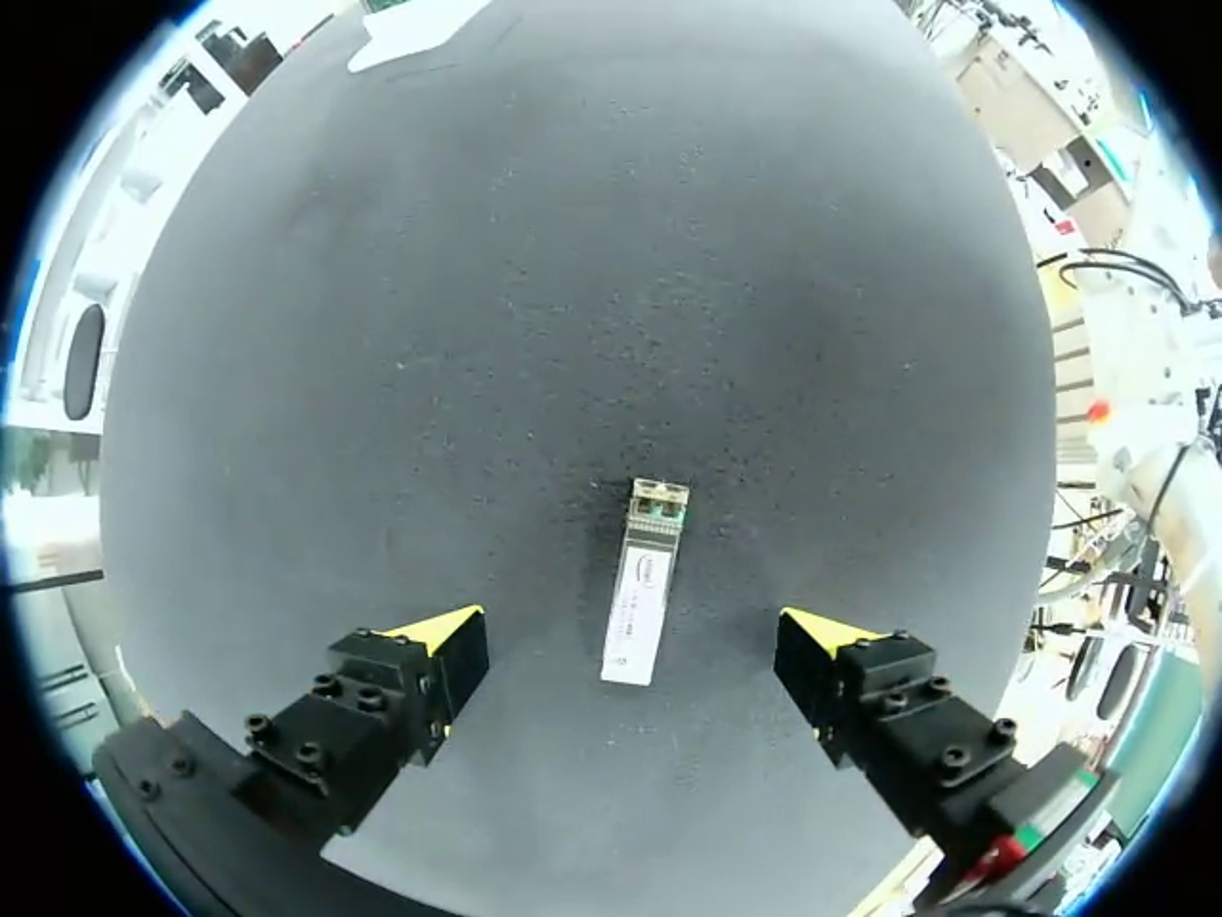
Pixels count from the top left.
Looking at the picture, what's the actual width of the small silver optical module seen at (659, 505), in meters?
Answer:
approximately 0.012 m
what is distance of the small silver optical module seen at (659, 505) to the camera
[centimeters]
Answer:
approximately 9.8 cm
